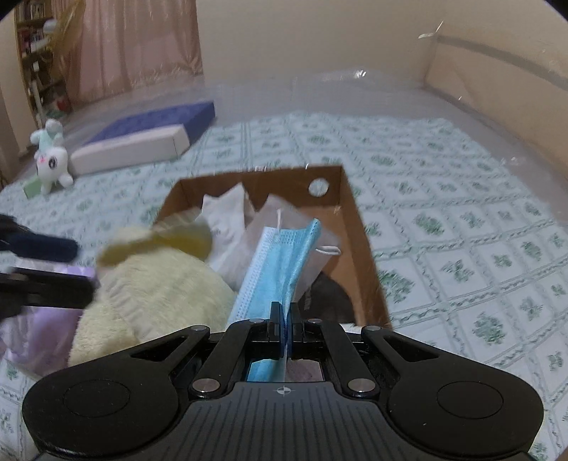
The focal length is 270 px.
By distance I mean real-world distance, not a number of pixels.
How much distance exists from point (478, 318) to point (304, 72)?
4.345 ft

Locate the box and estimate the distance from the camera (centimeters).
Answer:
[359, 227], 25.8 centimeters

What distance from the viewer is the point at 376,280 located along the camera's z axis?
8.10 inches

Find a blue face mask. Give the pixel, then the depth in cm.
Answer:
[280,262], 17.3 cm

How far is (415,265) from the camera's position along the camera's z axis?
0.296m

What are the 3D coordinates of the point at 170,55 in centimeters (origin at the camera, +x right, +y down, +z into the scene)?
(-87.6, -146.9, 153.6)

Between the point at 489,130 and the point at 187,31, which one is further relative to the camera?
the point at 187,31

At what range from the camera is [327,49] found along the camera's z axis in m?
1.065

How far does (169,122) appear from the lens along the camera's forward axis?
54.3 cm

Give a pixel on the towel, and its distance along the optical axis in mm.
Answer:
(156,287), 167 mm

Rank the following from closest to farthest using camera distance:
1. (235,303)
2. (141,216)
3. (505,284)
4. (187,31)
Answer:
(235,303) < (505,284) < (141,216) < (187,31)

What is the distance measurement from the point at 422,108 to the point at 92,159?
1.047 meters

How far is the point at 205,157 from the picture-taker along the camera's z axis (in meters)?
0.503

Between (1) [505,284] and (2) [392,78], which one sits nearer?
(1) [505,284]

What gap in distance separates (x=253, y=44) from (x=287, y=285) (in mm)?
1327

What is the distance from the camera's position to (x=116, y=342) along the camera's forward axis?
146 mm

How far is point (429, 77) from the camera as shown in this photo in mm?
1138

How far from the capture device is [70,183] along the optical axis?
500 mm

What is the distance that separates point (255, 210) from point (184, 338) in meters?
0.263

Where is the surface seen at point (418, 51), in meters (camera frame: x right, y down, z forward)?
(0.762, -1.091, 1.057)

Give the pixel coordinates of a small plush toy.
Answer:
(52, 160)
